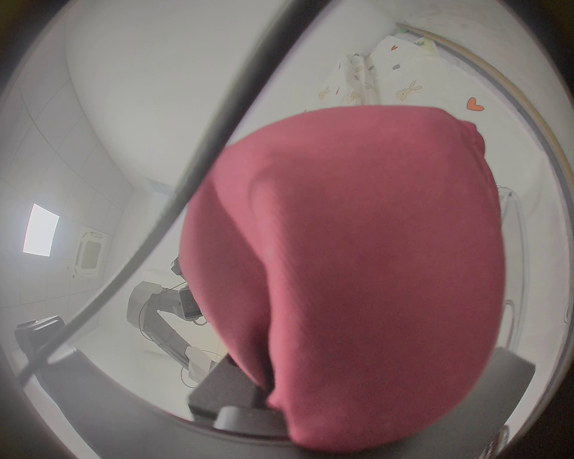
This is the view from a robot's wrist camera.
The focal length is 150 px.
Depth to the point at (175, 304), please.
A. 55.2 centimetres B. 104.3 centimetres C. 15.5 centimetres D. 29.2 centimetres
D. 29.2 centimetres
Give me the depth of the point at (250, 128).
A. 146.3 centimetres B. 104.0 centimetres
B. 104.0 centimetres
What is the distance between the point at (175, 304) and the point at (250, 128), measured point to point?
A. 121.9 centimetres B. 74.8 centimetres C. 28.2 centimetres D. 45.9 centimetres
A. 121.9 centimetres
